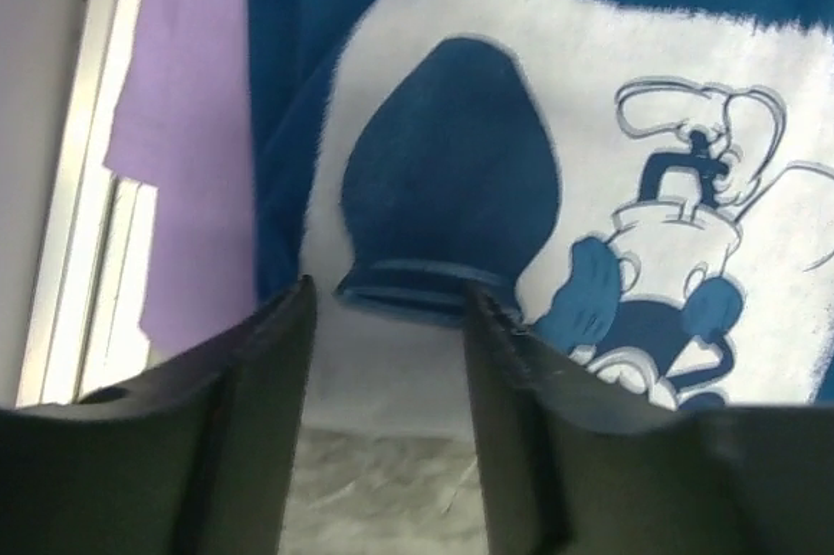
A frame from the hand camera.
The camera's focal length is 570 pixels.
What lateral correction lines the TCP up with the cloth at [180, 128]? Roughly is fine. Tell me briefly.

Just about 6 cm left.

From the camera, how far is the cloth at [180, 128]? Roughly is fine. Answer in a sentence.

Its depth is about 17 cm.

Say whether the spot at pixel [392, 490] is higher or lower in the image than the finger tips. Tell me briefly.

In the image, the spot at pixel [392, 490] appears lower than the finger tips.

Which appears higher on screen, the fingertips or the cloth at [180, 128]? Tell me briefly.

The cloth at [180, 128] is higher in the frame.

